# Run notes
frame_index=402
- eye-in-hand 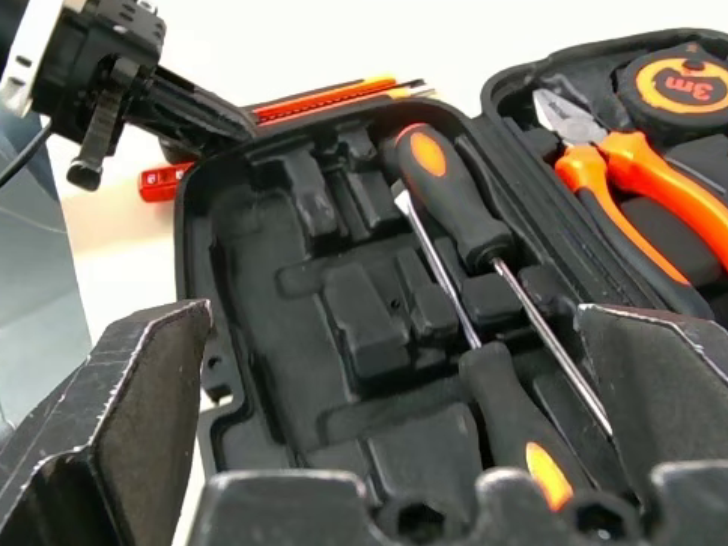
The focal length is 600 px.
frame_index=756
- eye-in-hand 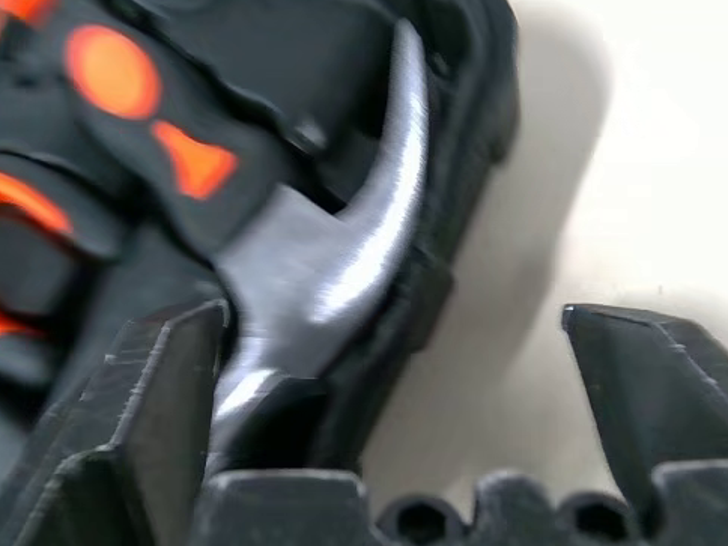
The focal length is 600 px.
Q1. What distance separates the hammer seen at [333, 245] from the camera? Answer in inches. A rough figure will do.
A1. 5 in

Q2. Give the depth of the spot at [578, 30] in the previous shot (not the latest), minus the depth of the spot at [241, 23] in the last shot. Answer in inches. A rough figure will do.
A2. 9 in

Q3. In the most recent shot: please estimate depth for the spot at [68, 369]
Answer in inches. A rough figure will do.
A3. 5 in

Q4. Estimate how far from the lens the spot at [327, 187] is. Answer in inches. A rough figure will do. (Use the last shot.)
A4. 5 in

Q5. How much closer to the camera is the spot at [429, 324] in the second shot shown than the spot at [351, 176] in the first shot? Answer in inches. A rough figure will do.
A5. 6 in

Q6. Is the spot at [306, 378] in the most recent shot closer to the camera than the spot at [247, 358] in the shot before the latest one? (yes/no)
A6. yes

